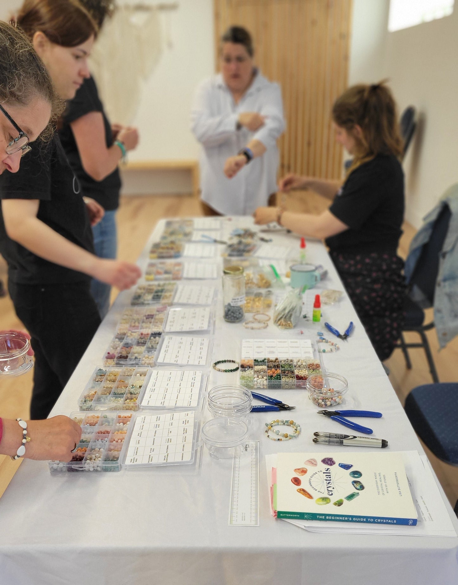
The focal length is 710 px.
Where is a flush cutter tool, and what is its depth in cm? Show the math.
Location: (351, 413)
Edge pixels: (318, 413), (381, 418)
Size in the image = sqrt((381 - 318)^2 + (418 - 413)^2) = 63 px
Physical size: about 10.9 cm
Distance from the camera = focal length * physical size / size in the image = 710 * 10.9 / 63 = 122.8 cm
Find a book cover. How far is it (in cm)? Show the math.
Location: (344, 488)
Edge pixels: (276, 481), (410, 493)
Size in the image = sqrt((410 - 276)^2 + (493 - 481)^2) = 135 px
Physical size: about 20.4 cm
Distance from the camera = focal length * physical size / size in the image = 710 * 20.4 / 135 = 107.3 cm
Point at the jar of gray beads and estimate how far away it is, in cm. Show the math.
Location: (234, 293)
Edge pixels: (233, 266), (234, 322)
Size in the image = sqrt((234 - 233)^2 + (322 - 266)^2) = 56 px
Physical size: about 12.6 cm
Distance from the camera = focal length * physical size / size in the image = 710 * 12.6 / 56 = 159.8 cm
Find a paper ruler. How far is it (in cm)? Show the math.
Location: (245, 487)
Edge pixels: (242, 525), (249, 441)
Size in the image = sqrt((249 - 242)^2 + (525 - 441)^2) = 84 px
Physical size: about 13.1 cm
Distance from the camera = focal length * physical size / size in the image = 710 * 13.1 / 84 = 110.7 cm
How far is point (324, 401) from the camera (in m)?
1.270
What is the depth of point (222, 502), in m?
1.074
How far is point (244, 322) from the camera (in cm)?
158.7
